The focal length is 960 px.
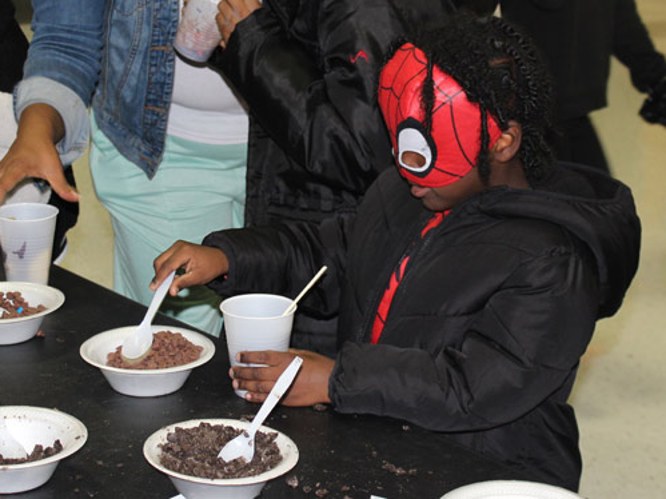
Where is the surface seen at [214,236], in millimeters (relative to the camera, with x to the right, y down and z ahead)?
(-208, -22, 1681)

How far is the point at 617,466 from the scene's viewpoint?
2.74 meters

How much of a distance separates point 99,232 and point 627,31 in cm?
259

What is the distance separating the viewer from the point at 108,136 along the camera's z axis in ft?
7.11

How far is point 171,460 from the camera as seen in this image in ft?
3.59

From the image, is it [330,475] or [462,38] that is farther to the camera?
[462,38]

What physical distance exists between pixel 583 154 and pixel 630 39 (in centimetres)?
43

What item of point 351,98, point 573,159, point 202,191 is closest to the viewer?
point 351,98

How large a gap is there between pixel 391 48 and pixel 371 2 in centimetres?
17

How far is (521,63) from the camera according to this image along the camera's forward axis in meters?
1.48

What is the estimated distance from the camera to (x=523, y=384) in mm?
1327

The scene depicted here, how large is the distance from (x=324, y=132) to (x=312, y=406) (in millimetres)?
623

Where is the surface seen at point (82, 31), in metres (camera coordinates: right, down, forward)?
(-0.54, -0.47, 2.07)

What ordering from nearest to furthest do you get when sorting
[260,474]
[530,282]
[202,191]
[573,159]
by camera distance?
[260,474], [530,282], [202,191], [573,159]

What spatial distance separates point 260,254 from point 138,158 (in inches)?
22.3

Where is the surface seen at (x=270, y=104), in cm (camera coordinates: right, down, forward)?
(-12, -27, 181)

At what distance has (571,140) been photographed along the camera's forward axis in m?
2.91

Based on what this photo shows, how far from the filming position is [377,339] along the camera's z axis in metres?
1.56

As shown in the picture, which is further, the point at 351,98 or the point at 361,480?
the point at 351,98

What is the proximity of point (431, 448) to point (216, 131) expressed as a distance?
3.58ft

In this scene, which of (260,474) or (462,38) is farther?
(462,38)

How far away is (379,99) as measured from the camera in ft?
5.21

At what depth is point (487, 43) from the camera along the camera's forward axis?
1.49 meters
